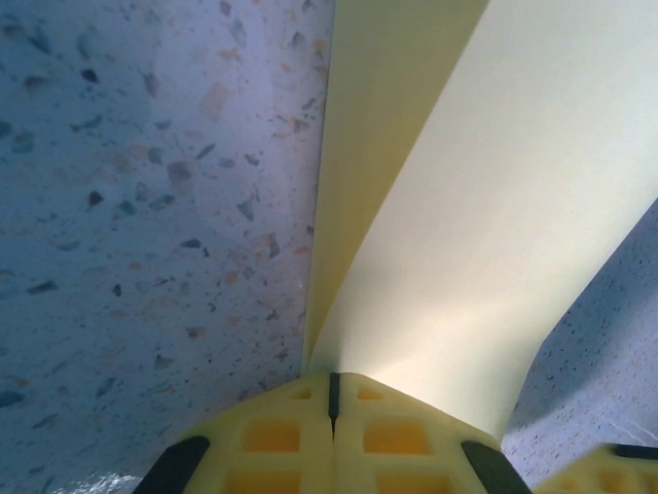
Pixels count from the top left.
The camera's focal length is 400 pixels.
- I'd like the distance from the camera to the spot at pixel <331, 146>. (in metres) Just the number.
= 0.071
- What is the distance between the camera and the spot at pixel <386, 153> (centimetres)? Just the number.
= 7.8
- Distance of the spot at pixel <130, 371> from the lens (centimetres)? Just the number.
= 6.6
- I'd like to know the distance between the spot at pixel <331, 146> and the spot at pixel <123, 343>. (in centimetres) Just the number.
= 4.7
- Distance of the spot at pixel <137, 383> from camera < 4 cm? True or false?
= False
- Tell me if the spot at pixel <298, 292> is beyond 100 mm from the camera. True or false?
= False
